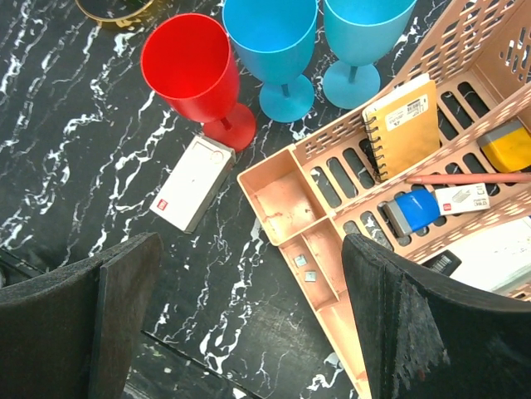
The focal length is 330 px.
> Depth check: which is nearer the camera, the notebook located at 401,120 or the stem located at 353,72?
The notebook.
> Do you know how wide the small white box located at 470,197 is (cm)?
Around 2.9 centimeters.
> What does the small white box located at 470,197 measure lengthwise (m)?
Around 0.056 meters.
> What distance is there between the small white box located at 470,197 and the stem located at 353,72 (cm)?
Around 20.2 centimeters.
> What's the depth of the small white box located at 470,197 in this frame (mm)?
Around 366 millimeters.
